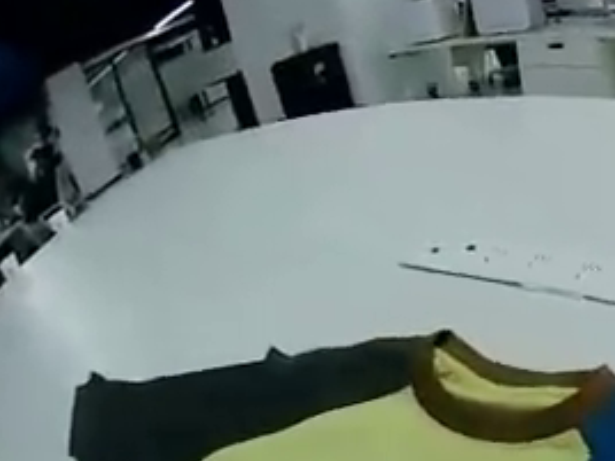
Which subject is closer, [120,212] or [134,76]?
[120,212]

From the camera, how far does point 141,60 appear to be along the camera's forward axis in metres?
6.34

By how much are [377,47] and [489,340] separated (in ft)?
8.68

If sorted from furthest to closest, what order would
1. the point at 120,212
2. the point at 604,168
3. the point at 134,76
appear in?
the point at 134,76 → the point at 120,212 → the point at 604,168

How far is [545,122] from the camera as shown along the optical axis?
704 millimetres

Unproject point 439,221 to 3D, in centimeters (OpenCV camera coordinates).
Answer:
(13.7, -1.1, 49.9)

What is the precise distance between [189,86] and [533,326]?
6698 millimetres

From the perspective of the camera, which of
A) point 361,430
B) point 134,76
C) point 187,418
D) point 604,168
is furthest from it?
point 134,76

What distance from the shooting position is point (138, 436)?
377mm

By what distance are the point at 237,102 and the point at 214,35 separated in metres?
0.55

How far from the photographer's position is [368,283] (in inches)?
17.38

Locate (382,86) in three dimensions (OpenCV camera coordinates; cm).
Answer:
(36.8, -84.9, 272.8)

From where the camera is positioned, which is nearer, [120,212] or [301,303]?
[301,303]

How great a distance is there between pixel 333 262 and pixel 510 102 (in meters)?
0.58

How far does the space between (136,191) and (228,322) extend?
3.704 ft

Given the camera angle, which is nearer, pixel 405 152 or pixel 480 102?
pixel 405 152

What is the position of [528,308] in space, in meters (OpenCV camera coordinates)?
(0.163, 0.055, 0.326)

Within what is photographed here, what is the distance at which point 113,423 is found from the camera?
1.347ft

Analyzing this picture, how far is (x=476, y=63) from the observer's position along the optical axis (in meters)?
2.84

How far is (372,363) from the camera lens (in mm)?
329

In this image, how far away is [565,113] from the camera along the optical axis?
2.384ft

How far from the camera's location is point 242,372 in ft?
1.28

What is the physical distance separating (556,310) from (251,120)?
10.999 ft
